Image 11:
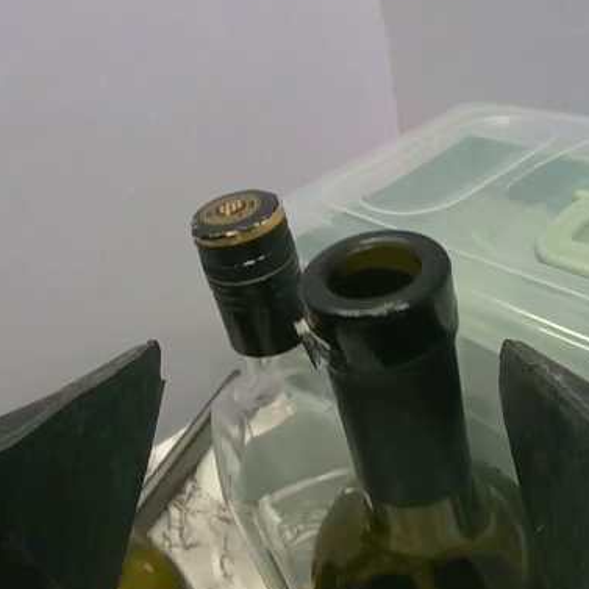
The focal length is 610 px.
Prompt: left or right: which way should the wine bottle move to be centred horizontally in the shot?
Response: left

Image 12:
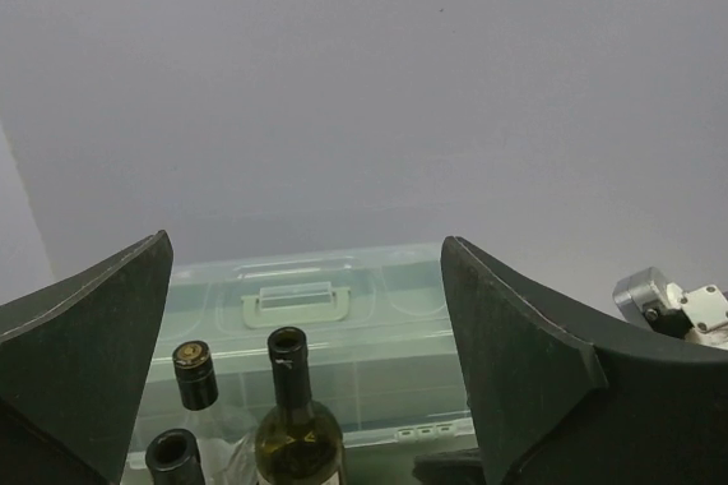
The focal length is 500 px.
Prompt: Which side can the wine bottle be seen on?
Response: left

